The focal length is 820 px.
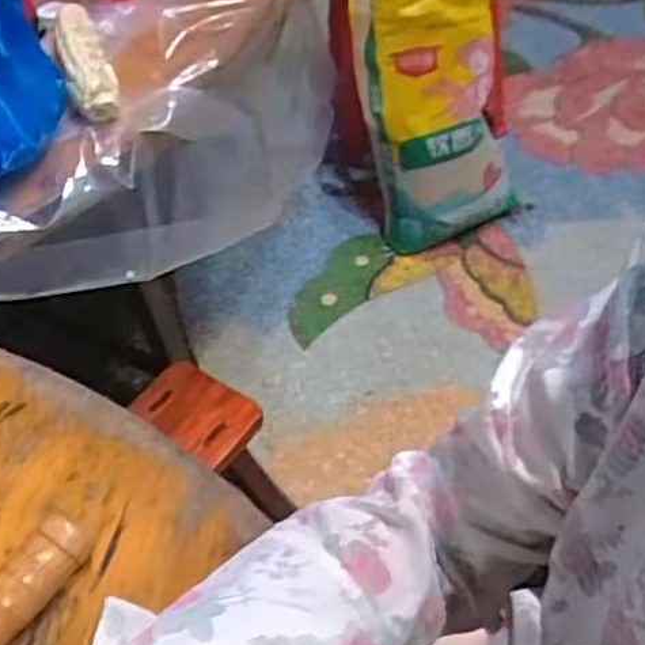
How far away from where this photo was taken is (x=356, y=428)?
1.387 m

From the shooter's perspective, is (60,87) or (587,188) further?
(587,188)

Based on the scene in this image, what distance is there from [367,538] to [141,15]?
641 mm

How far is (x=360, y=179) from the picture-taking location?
1.740 meters

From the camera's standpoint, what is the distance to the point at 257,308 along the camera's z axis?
157.9 centimetres

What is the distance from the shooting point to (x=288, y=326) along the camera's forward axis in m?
1.538

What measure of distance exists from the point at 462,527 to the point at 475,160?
1209 mm

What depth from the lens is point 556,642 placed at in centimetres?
36.9

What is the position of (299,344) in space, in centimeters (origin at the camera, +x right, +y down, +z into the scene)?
(-4.3, 4.0, 151.4)

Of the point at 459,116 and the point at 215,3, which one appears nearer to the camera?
the point at 215,3

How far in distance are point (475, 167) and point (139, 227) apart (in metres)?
0.924

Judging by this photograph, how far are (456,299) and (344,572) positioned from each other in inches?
48.19

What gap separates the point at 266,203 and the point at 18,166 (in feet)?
0.996

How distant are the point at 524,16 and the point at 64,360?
58.14 inches

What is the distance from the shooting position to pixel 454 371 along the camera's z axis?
4.715 feet

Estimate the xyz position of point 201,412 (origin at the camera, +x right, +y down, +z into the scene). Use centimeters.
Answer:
(-16.0, 11.9, 108.4)

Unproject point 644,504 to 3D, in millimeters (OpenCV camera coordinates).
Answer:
(126, 71, 316)

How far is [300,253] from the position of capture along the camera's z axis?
1.656 metres

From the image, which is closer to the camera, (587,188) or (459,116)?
(459,116)

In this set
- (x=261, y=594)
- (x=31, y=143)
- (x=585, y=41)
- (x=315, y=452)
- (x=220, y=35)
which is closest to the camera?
(x=261, y=594)

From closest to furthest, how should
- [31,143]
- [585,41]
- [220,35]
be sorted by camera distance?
[31,143] < [220,35] < [585,41]

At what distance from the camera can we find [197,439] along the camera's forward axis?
41.76 inches

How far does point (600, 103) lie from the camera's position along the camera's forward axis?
6.166ft
